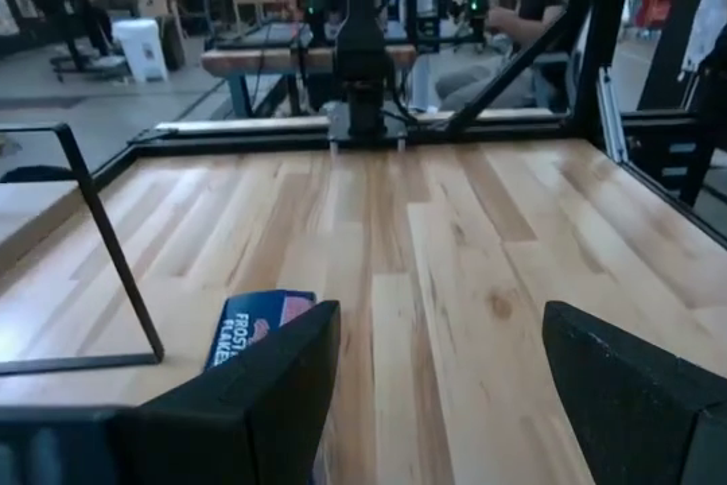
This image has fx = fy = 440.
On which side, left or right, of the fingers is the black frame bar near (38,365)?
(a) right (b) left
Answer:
b
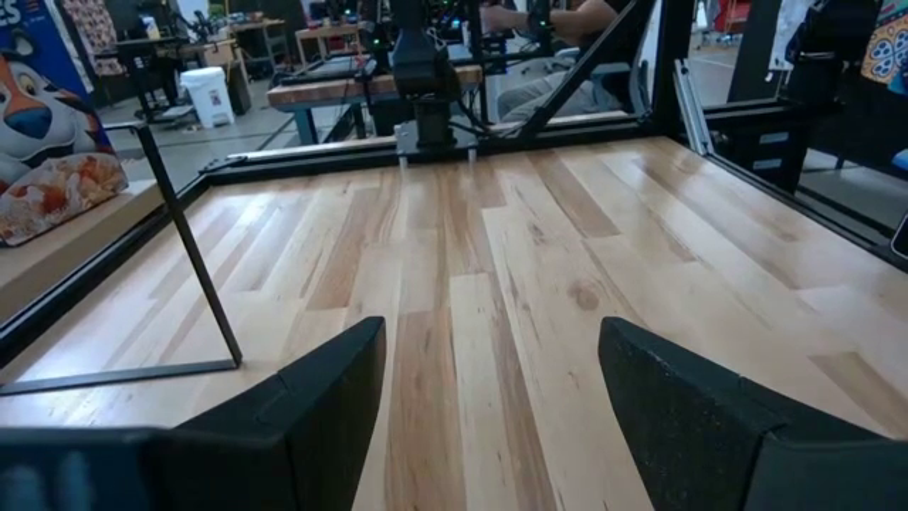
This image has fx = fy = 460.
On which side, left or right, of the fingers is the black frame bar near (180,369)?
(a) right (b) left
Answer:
b
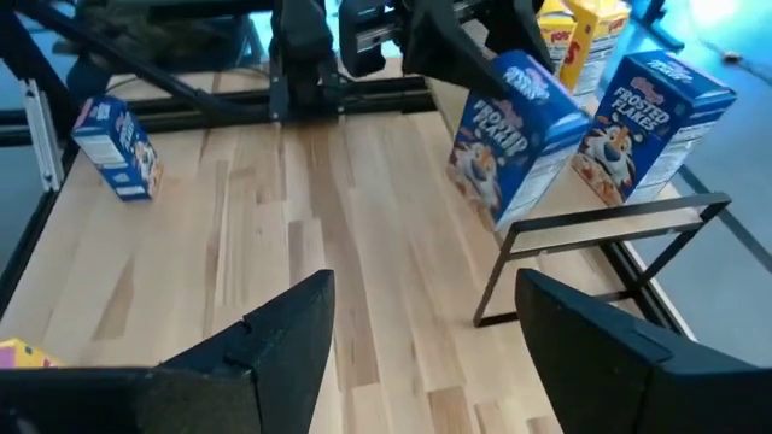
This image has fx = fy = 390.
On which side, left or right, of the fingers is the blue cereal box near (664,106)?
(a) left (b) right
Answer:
b
